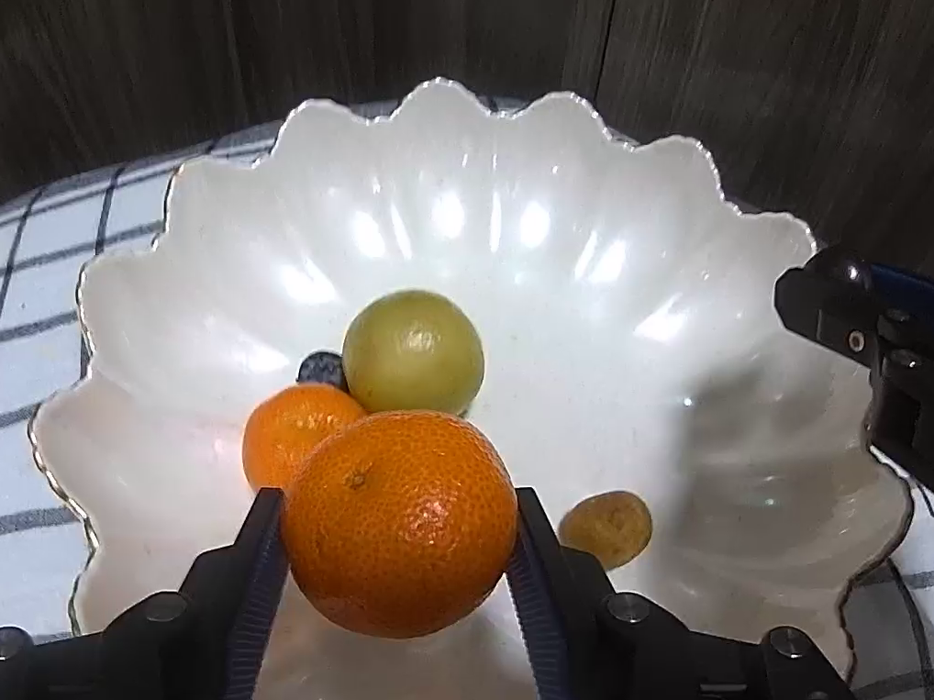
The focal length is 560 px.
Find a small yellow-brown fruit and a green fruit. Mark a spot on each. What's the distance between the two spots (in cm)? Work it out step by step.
Small yellow-brown fruit: at (606, 527), depth ≈ 16.1 cm
Green fruit: at (414, 350), depth ≈ 17.7 cm
Gap across the image ≈ 8.1 cm
Depth gap = 17.7 − 16.1 = 1.6 cm
Straight-line distance = √(gap across the image² + depth gap²) = √(8.1² + 1.6²) = 8.3 cm
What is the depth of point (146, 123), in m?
0.490
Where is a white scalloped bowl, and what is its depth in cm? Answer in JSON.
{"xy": [494, 129], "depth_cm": 24.9}
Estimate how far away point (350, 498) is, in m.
0.096
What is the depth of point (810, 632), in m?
0.109
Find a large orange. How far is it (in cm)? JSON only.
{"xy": [402, 522], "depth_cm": 9.2}
